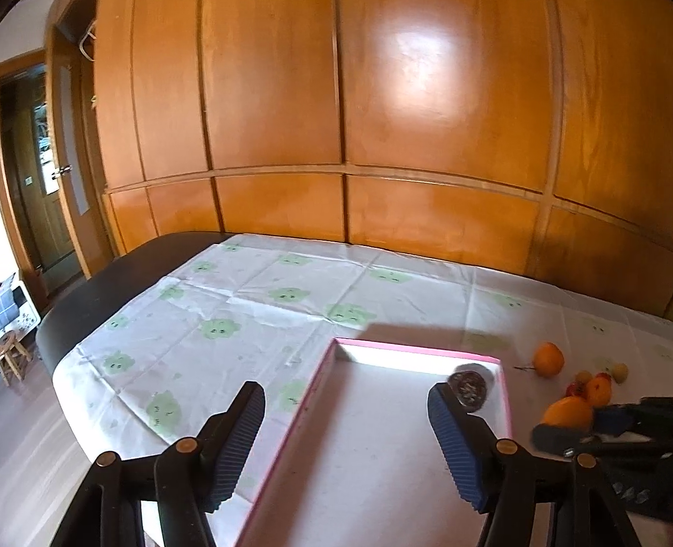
How far is the tablecloth at x=271, y=299 to point x=541, y=397 (cm)?
39.3
In terms of depth, which comes first from the camera: point x=541, y=397 or point x=563, y=142?
point x=541, y=397
Estimate depth: the tablecloth at x=271, y=299. I need it in cm.
44.4
Which of these is closer to the viewer: point x=286, y=75 or point x=545, y=154?
point x=545, y=154
Compare point x=206, y=451 with point x=180, y=217: which one is closer to the camera?
point x=206, y=451
